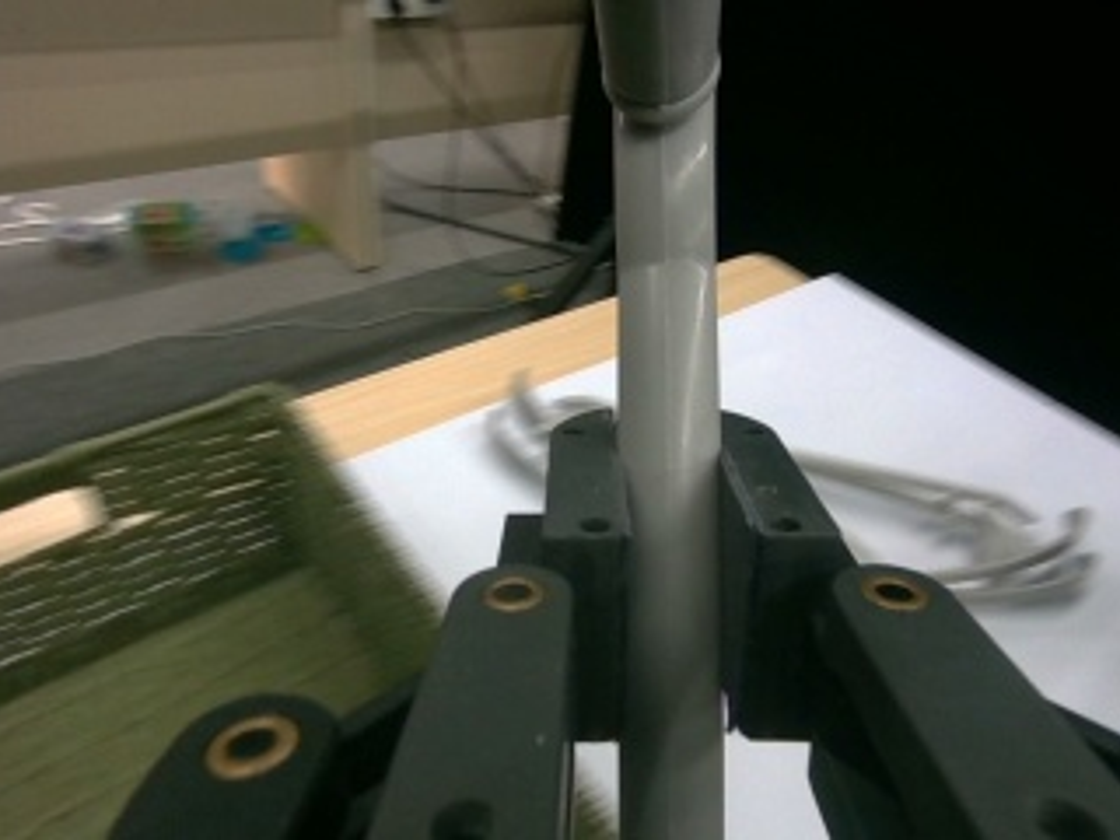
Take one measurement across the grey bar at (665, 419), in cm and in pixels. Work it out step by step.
True size ≈ 1.3 cm
Endpoints: (616, 420), (717, 419)
Size in pixels = sqrt((717 - 616)^2 + (420 - 419)^2) = 101 px
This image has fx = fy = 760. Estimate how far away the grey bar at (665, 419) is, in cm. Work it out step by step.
Distance = focal length * true size / size in pixels = 760 * 1.3 / 101 = 9.8 cm
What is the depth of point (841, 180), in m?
1.228
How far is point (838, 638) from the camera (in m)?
0.068
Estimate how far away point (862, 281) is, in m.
1.254
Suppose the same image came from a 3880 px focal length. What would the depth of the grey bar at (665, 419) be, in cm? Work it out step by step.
Distance = focal length * true size / size in pixels = 3880 * 1.3 / 101 = 49.9 cm
